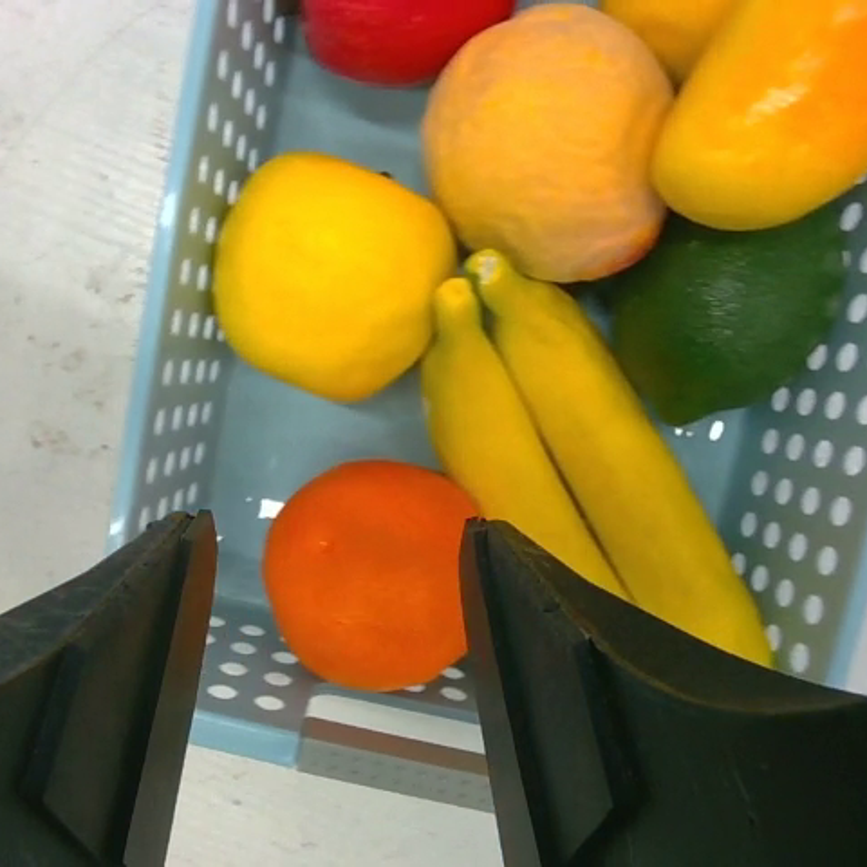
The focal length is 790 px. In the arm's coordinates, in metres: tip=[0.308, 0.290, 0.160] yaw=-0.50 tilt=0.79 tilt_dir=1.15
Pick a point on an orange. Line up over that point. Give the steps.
Orange: at (363, 540)
Where the gripper would land: (365, 462)
Offset right in the picture ≈ 0.001 m
Offset up in the picture ≈ -0.021 m
Picture right, in the arm's axes = (cos(yaw), sin(yaw)) = (cos(-0.50), sin(-0.50)) = (0.878, -0.479)
Picture up, in the arm's axes = (-sin(yaw), cos(yaw)) = (0.479, 0.878)
Move = offset right * picture right + offset up * picture up = 0.001 * (0.878, -0.479) + (-0.021) * (0.479, 0.878) = (-0.009, -0.019) m
New position = tip + move = (0.308, 0.290) + (-0.009, -0.019) = (0.299, 0.271) m
Length of the move = sqrt((-0.009)^2 + (-0.019)^2) = 0.021 m
Lined up before the move (within 0.02 m)? 0.021 >= 0.02, so no
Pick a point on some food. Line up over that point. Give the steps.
Food: at (550, 98)
Where the gripper would land: (365, 462)
Offset right in the picture ≈ 0.051 m
Offset up in the picture ≈ 0.102 m
Picture right, in the arm's axes = (cos(yaw), sin(yaw)) = (cos(-0.50), sin(-0.50)) = (0.878, -0.479)
Picture up, in the arm's axes = (-sin(yaw), cos(yaw)) = (0.479, 0.878)
Move = offset right * picture right + offset up * picture up = 0.051 * (0.878, -0.479) + 0.102 * (0.479, 0.878) = (0.094, 0.065) m
New position = tip + move = (0.308, 0.290) + (0.094, 0.065) = (0.402, 0.355) m
Length of the move = sqrt(0.094^2 + 0.065^2) = 0.114 m
Lined up before the move (within 0.02 m)? 0.114 >= 0.02, so no
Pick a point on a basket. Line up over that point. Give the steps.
Basket: at (793, 461)
Where the gripper would land: (365, 462)
Offset right in the picture ≈ 0.138 m
Offset up in the picture ≈ 0.000 m
Picture right, in the arm's axes = (cos(yaw), sin(yaw)) = (cos(-0.50), sin(-0.50)) = (0.878, -0.479)
Picture up, in the arm's axes = (-sin(yaw), cos(yaw)) = (0.479, 0.878)
Move = offset right * picture right + offset up * picture up = 0.138 * (0.878, -0.479) + 0.000 * (0.479, 0.878) = (0.121, -0.066) m
New position = tip + move = (0.308, 0.290) + (0.121, -0.066) = (0.429, 0.224) m
Length of the move = sqrt(0.121^2 + (-0.066)^2) = 0.138 m
Lined up before the move (within 0.02 m)? 0.138 >= 0.02, so no
